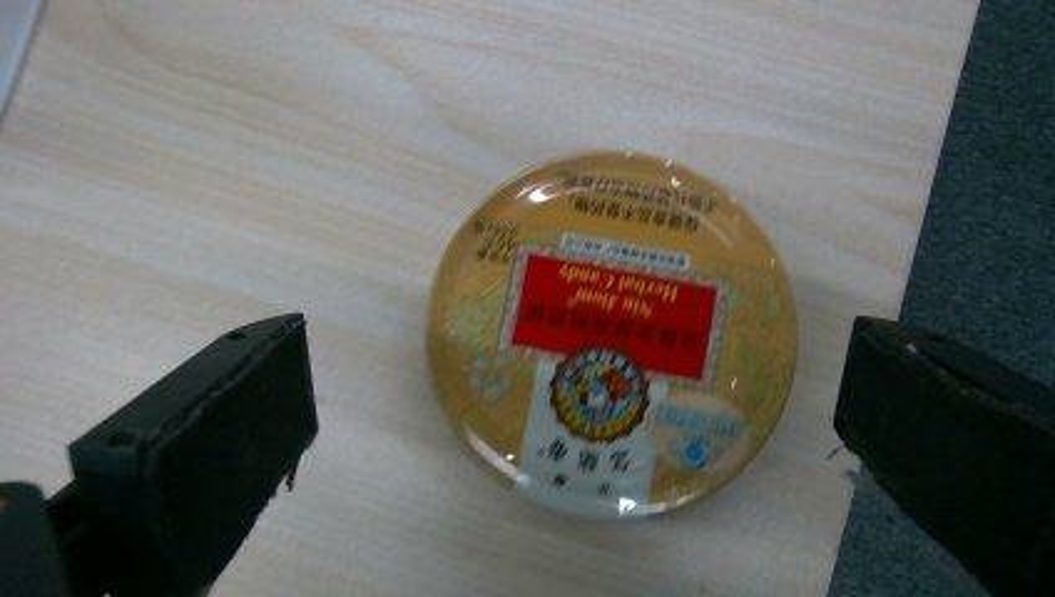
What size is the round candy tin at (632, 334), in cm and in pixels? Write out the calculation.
Real span ≈ 6.9 cm
Edges: (429, 334), (794, 334)
Span in the image = 794 - 429 = 365 px
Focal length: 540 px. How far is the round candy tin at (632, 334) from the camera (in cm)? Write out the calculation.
Distance from the camera = focal length * real span / span in the image = 540 * 6.9 / 365 = 10.2 cm
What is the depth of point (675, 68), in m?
0.133
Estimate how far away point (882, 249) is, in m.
0.128
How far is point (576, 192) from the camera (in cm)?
10.3
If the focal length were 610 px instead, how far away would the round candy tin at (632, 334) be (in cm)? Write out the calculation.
Distance from the camera = focal length * real span / span in the image = 610 * 6.9 / 365 = 11.5 cm
